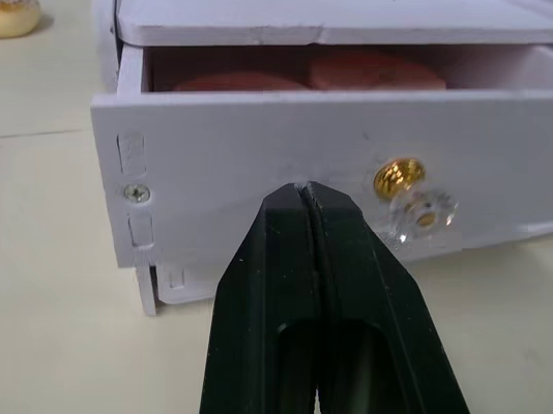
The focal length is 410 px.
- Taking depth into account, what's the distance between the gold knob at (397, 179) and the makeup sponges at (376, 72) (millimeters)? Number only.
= 65
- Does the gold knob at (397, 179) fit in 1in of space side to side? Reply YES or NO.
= YES
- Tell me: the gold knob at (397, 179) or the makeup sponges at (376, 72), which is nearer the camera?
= gold knob
